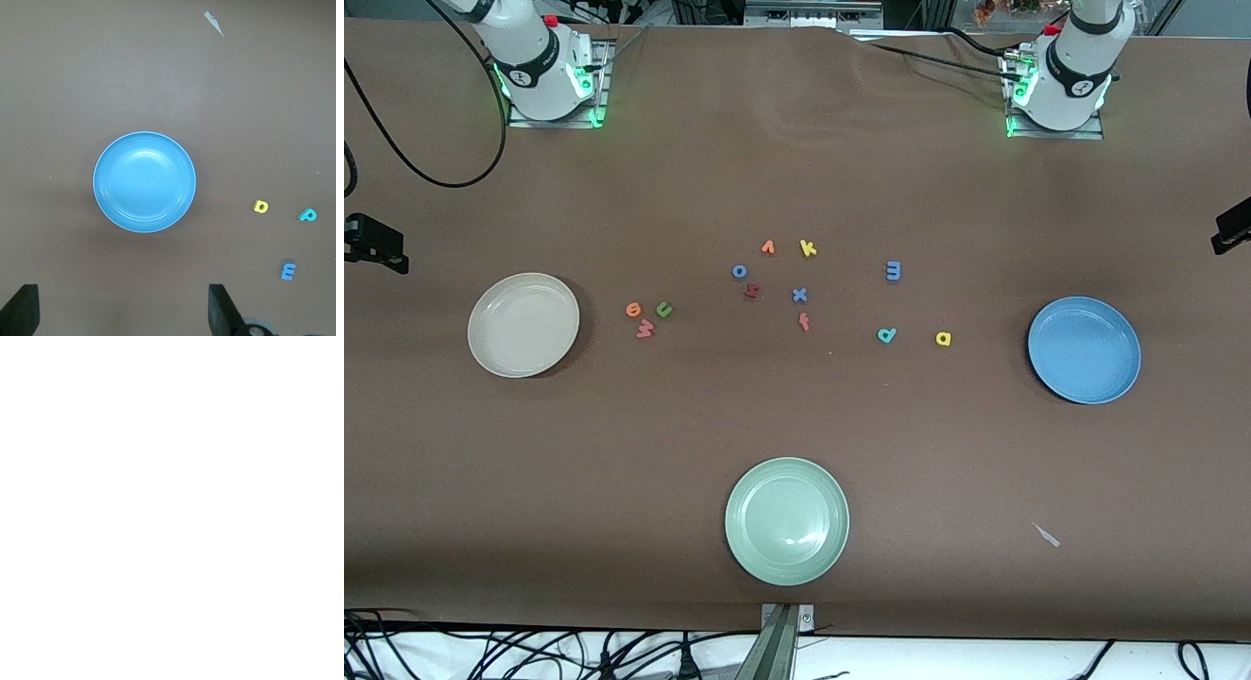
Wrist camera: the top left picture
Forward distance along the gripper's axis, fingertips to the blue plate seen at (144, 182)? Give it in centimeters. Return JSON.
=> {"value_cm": 41.0}
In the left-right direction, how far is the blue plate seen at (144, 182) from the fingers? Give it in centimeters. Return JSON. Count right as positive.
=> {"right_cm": 1.3}
